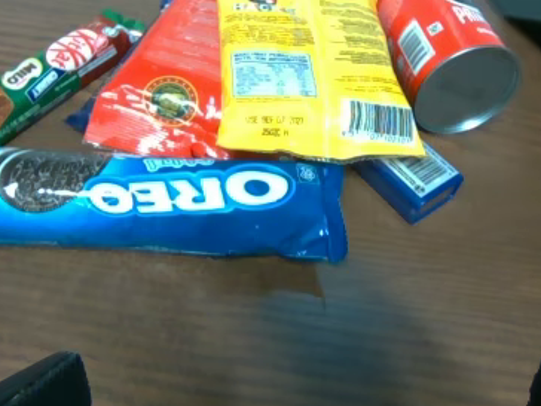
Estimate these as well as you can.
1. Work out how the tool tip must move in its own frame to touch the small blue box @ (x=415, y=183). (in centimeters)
The fingertips will meet the small blue box @ (x=415, y=183) after a gripper-frame move of 6.0 centimeters right, 3.1 centimeters down and 17.1 centimeters forward.
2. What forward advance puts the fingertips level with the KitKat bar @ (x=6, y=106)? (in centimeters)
Along the gripper's pointing direction, the KitKat bar @ (x=6, y=106) lies ahead of the fingertips by 18.5 centimeters.
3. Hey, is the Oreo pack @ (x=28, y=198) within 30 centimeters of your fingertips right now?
Yes.
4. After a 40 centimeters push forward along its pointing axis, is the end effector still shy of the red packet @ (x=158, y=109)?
No.
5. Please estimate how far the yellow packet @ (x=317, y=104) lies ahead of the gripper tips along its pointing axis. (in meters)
Ignoring sideways offset, the yellow packet @ (x=317, y=104) is ahead of the fingertips along the tool axis by 0.171 meters.
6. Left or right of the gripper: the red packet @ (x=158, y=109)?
To line up with the red packet @ (x=158, y=109), the gripper must shift left.
